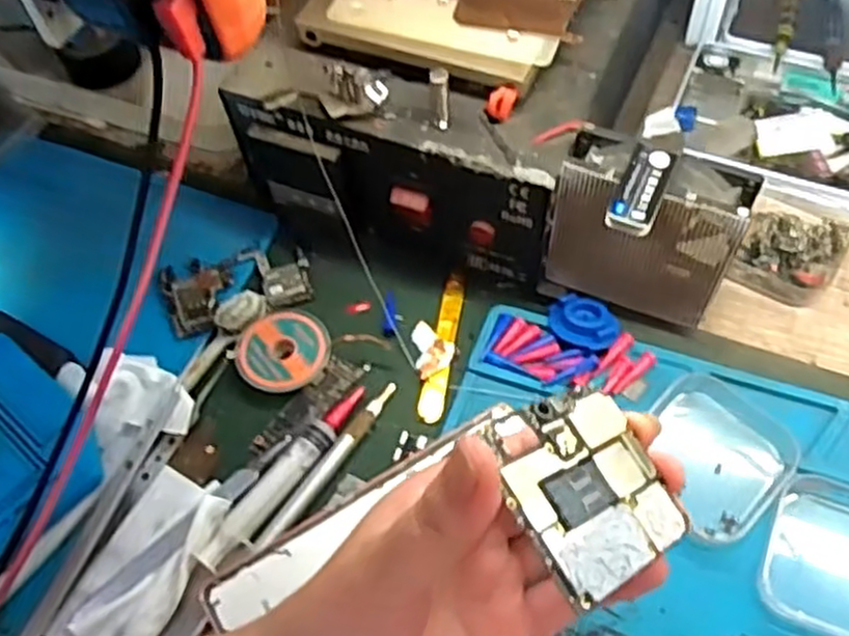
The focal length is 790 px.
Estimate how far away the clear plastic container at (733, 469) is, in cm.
35.0
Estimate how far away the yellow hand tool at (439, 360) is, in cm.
39.5
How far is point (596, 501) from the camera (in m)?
0.234
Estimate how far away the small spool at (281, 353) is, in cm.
39.0
